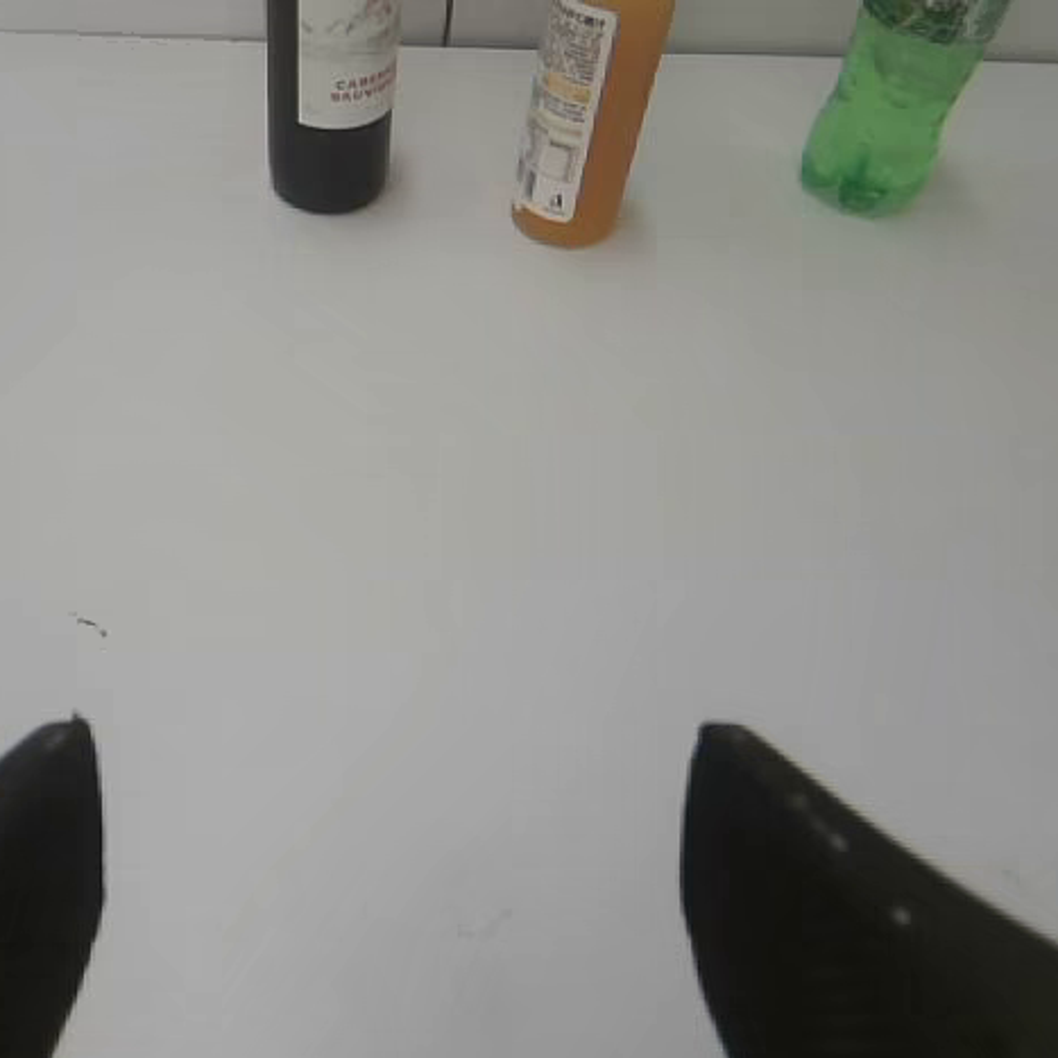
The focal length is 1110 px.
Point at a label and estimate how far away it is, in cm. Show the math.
Position in the image: (576, 50)
Edge pixels: (532, 103), (593, 117)
Span in the image = sqrt((593 - 532)^2 + (117 - 103)^2) = 63 px
Real span ≈ 2.8 cm
Depth = focal length * real span / span in the image = 1110 * 2.8 / 63 = 49.3 cm
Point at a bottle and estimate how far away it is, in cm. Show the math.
Position in the image: (329, 46)
Edge pixels: (268, 106), (390, 106)
Span in the image = 390 - 268 = 122 px
Real span ≈ 5.5 cm
Depth = focal length * real span / span in the image = 1110 * 5.5 / 122 = 50.0 cm
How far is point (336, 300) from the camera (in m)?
0.496
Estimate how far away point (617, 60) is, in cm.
45.3
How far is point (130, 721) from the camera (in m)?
0.357
